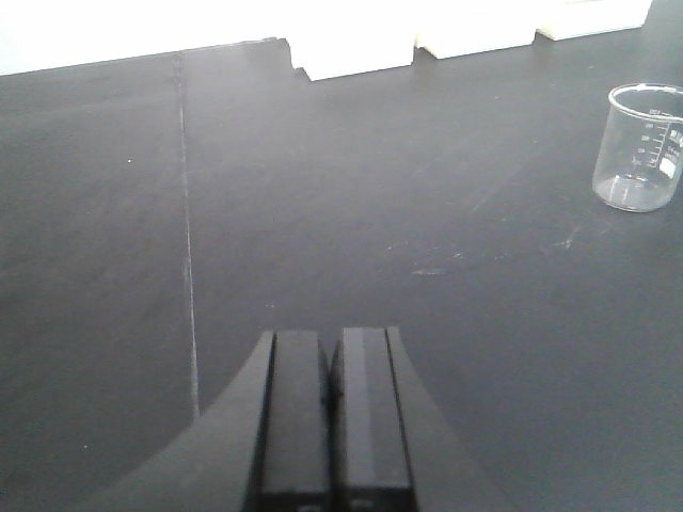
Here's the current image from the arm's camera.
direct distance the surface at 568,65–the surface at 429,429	62.6 centimeters.
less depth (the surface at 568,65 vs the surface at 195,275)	The surface at 195,275.
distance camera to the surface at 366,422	8.6 centimeters.
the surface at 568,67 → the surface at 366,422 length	62.2 centimeters.
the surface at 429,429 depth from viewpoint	8.5 centimeters.
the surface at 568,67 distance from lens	60.4 centimeters.
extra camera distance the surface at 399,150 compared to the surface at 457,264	12.9 centimeters.
